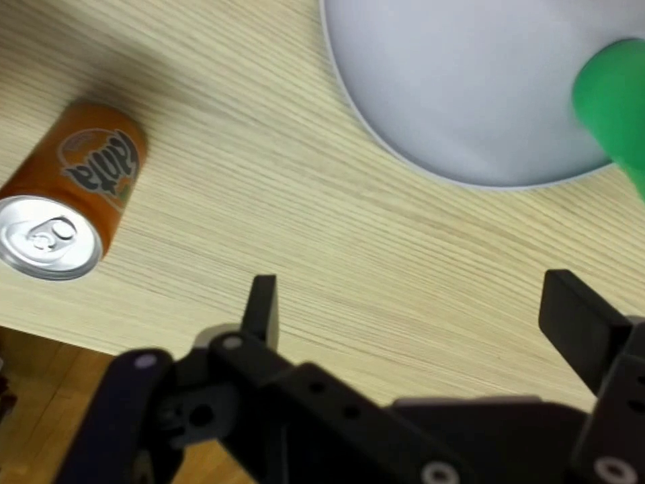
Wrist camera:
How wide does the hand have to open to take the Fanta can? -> 5.6 centimeters
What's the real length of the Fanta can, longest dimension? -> 11.1 centimeters
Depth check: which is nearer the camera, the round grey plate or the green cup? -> the green cup
